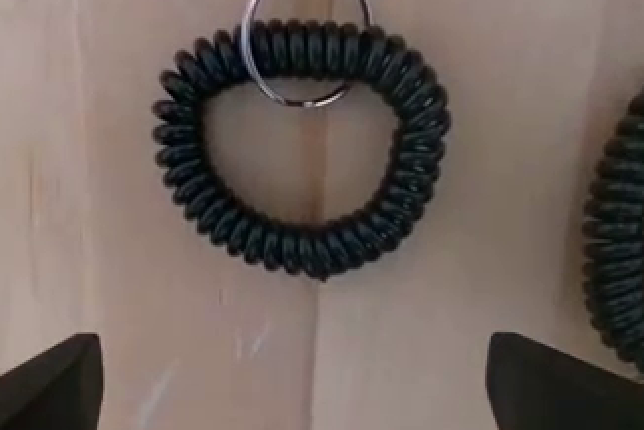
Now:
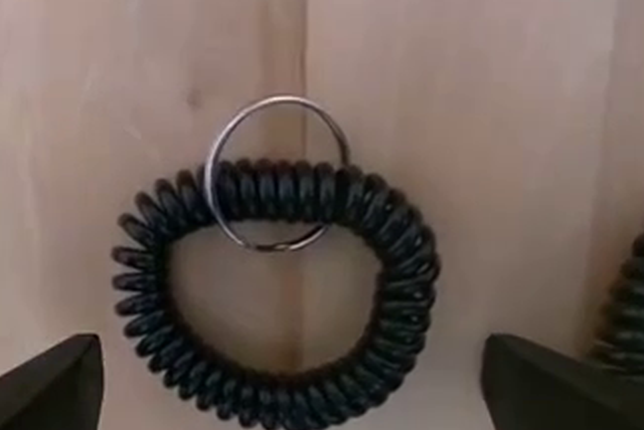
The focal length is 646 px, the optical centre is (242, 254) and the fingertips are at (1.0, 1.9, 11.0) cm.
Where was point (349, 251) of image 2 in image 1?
[368, 106]
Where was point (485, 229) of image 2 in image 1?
[493, 87]
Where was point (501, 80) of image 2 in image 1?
out of view
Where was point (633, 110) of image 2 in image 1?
out of view
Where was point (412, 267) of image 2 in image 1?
[423, 121]
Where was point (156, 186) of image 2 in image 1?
[195, 44]
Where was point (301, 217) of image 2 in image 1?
[326, 75]
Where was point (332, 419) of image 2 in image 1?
[349, 262]
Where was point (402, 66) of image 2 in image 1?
out of view
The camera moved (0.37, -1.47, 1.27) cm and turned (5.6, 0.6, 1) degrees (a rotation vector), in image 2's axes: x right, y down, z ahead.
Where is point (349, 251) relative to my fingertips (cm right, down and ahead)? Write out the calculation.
Same point in image 1: (368, 106)
Lens distortion: small
Without the rotation = (368, 106) rotated by (-5.6, -0.6, -1) degrees = (357, 169)
Parallax in y = 169 - 251 = -82 px
Pixels from centre = 169 - 254 = -85 px
Depth = (focal length * move down - pixels from centre * move ahead) / parallax = (646 * (-1.47) - (-85) * 1.27) / (-82) = (-949.62 - (-107.95)) / (-82) = -841.67 / (-82) = 10.3 cm
Right of the camera = (x - centre x) * depth / focal length = (349 - 242) * 10.3 / 646 = 1.7 cm
Down from the camera = (y - centre y) * depth / focal length = (251 - 254) * 10.3 / 646 = 0.0 cm
From the fingertips = (right, down, depth) - fingertips = (1.7, 0.0, 10.3) - (1.0, 1.9, 11.0) = (0.7, -1.9, -0.7) cm
Would closing now pinch that exact spot? no
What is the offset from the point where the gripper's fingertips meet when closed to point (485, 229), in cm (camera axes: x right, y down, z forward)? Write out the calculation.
Same point in image 1: (493, 87)
Lens distortion: small
Without the rotation = (493, 87) rotated by (-5.6, -0.6, -1) degrees = (478, 149)
Parallax in y = 149 - 229 = -80 px
Pixels from centre = 149 - 254 = -105 px
Depth = (focal length * move down - pixels from centre * move ahead) / parallax = (646 * (-1.47) - (-105) * 1.27) / (-80) = (-949.62 - (-133.35)) / (-80) = -816.27 / (-80) = 10.2 cm
Right of the camera = (x - centre x) * depth / focal length = (485 - 242) * 10.2 / 646 = 3.8 cm
Down from the camera = (y - centre y) * depth / focal length = (229 - 254) * 10.2 / 646 = -0.4 cm
From the fingertips = (right, down, depth) - fingertips = (3.8, -0.4, 10.2) - (1.0, 1.9, 11.0) = (2.8, -2.3, -0.8) cm
Would closing now pinch that exact spot? no
